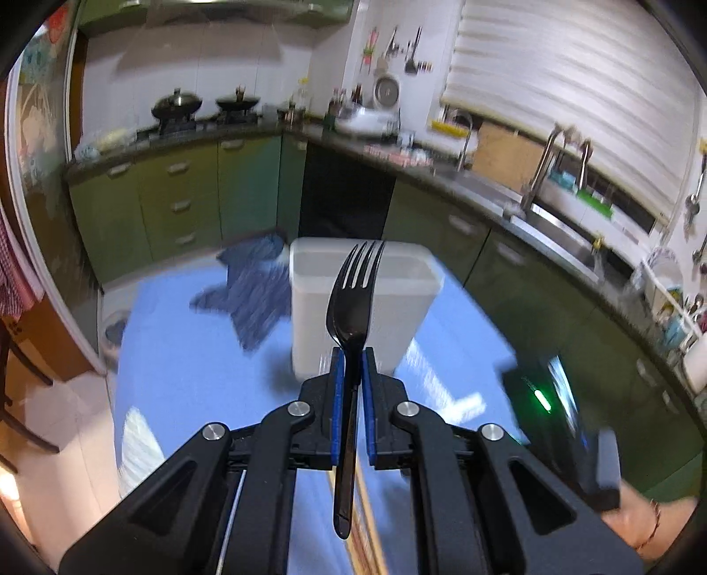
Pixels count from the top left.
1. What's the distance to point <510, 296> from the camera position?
about 0.748 metres
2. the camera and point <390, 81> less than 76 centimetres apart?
no
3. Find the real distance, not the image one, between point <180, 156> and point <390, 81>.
about 1.214 metres
